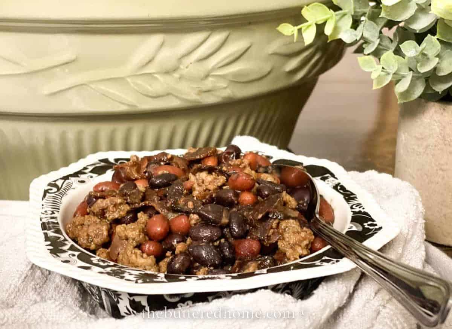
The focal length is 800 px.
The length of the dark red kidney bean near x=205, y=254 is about 0.7 in.
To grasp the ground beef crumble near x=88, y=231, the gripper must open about 1.0 in.
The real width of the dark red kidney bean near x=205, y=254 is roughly 0.4 in.
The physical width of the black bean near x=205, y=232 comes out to 0.4 in.
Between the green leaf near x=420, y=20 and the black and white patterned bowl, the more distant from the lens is the green leaf.
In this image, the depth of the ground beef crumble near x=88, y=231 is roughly 16.9 in.
